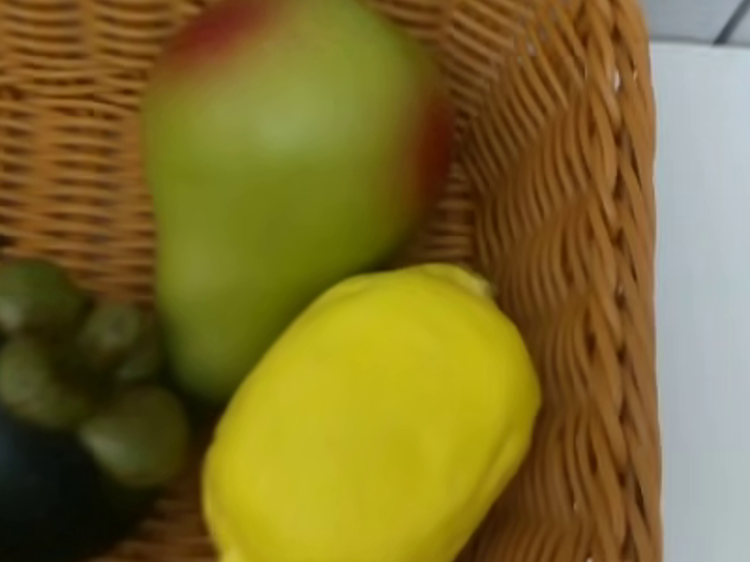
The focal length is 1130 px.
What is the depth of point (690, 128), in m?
0.344
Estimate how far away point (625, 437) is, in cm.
25.0
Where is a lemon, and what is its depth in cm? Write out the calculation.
Location: (368, 443)
Endpoints: (254, 370), (477, 525)
Apparent size = √((477 − 254)² + (525 − 370)²) = 272 px
Physical size ≈ 5.8 cm
Distance from the camera = focal length × physical size ÷ apparent size = 1130 × 5.8 ÷ 272 = 24.1 cm
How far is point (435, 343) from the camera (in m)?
0.240
